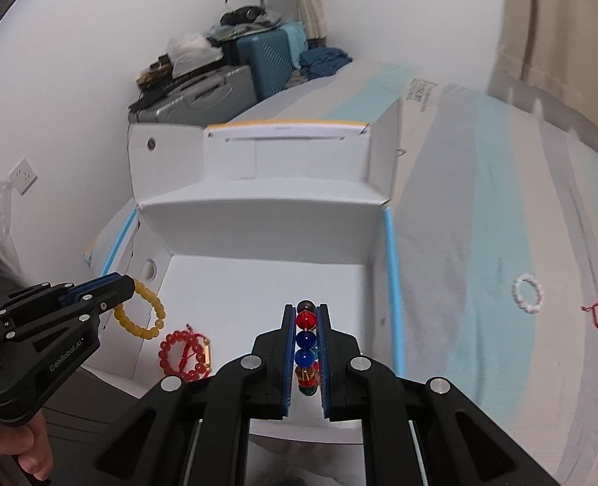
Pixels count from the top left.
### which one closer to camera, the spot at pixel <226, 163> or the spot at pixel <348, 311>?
the spot at pixel <348, 311>

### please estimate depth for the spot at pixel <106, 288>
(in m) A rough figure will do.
0.14 m

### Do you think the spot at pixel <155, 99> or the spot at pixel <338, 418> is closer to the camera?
the spot at pixel <338, 418>

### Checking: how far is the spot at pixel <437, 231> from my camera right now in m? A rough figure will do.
0.38 m

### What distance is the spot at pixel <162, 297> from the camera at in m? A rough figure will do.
0.36 m

